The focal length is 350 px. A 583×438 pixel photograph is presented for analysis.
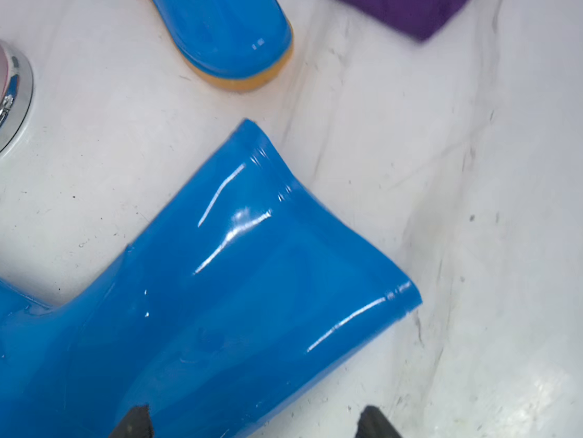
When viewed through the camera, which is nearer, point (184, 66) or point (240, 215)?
point (240, 215)

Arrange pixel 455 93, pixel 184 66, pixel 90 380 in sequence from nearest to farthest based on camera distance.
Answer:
pixel 90 380, pixel 455 93, pixel 184 66

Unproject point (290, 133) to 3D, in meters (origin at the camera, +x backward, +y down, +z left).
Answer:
(-0.268, -0.060, 0.002)

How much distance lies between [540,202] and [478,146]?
0.047 metres

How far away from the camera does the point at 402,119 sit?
0.854ft

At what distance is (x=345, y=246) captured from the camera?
0.222 m

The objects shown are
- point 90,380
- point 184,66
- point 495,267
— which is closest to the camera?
point 90,380

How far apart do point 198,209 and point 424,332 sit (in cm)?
15.7

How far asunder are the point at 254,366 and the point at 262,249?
67mm

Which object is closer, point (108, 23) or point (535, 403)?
point (535, 403)

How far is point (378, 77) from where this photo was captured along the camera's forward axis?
0.271 m

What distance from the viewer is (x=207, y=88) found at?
0.945 feet

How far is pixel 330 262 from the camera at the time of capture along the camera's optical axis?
0.221 m

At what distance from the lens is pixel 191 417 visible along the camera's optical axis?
0.199 m

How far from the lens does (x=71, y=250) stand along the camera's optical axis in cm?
26.4

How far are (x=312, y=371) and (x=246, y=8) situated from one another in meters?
0.231

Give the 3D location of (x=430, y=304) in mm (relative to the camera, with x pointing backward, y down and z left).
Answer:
(-227, 49, -81)

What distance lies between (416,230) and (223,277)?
0.417 ft

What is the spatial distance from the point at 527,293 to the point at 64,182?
34.4 cm

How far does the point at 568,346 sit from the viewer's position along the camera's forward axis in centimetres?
21.6

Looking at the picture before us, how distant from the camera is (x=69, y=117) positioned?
0.979 ft

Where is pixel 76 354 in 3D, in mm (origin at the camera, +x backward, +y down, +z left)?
(-205, 81, 137)

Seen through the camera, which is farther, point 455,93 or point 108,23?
point 108,23
